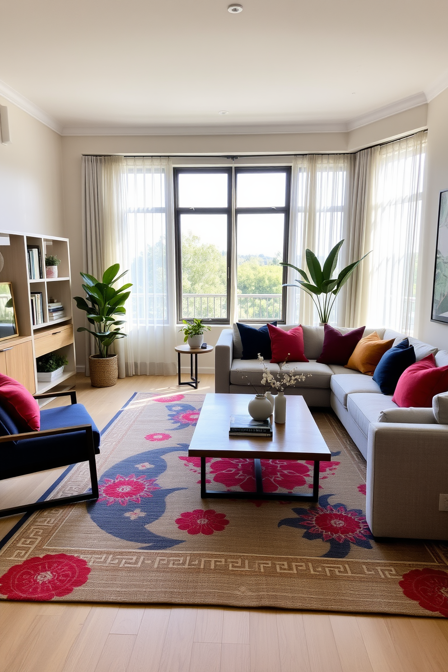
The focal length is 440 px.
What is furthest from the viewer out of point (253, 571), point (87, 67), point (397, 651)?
point (87, 67)

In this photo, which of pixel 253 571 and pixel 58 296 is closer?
pixel 253 571

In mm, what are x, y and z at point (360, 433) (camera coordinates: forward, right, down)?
(3354, 1030, 737)

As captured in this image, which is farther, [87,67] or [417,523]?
[87,67]

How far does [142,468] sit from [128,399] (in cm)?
180

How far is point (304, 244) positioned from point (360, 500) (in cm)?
370

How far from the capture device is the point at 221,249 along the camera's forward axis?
6055mm

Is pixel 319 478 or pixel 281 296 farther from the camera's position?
pixel 281 296

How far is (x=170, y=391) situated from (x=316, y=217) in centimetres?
289

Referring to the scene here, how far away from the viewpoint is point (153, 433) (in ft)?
13.0

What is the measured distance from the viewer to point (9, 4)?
281cm

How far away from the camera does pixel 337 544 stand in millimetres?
2381

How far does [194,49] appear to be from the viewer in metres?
3.47

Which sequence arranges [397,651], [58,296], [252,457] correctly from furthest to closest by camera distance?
[58,296], [252,457], [397,651]

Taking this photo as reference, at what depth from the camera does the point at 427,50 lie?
11.4ft

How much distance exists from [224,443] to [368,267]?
3.67 m

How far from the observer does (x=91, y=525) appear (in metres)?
2.54

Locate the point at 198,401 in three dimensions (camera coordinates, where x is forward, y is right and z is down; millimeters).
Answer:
(4891, -276, 718)

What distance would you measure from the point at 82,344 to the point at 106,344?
2.34ft

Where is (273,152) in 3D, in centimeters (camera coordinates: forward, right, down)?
(559, 62, -231)

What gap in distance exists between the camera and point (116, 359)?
5.67 meters

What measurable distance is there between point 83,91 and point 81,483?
368cm

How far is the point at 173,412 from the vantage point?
14.8ft
